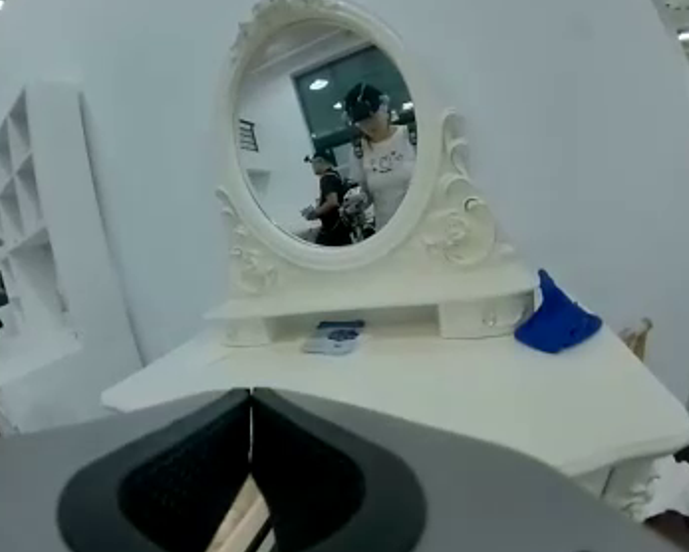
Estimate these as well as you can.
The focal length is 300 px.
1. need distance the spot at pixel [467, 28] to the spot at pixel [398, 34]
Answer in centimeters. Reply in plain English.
About 15.1 cm apart.
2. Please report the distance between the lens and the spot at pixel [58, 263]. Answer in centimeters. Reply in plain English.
77.9 cm from the camera.
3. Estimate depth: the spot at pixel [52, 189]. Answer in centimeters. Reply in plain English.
About 75.3 cm from the camera.
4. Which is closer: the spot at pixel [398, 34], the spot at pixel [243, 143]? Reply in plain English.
The spot at pixel [398, 34] is closer.
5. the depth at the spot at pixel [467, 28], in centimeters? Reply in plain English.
Approximately 53.0 cm.
